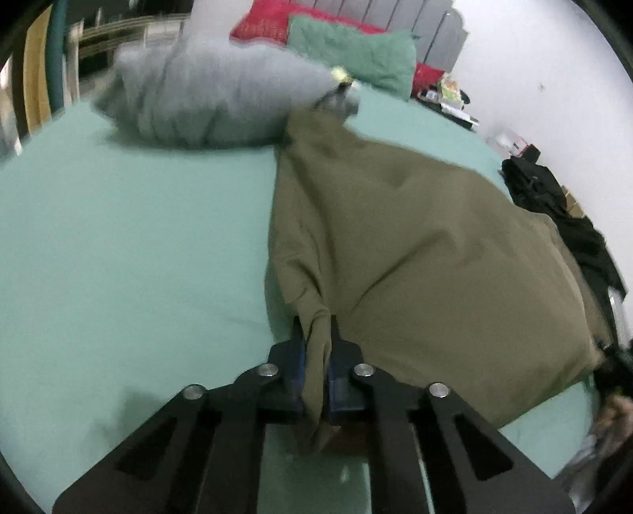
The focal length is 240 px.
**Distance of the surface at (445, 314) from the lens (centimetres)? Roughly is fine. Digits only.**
15

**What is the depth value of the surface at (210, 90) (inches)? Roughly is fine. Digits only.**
7

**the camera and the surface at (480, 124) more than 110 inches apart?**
no

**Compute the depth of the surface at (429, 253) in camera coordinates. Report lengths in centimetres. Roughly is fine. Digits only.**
17

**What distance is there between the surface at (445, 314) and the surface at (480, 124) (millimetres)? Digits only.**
2274

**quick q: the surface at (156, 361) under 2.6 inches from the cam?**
no

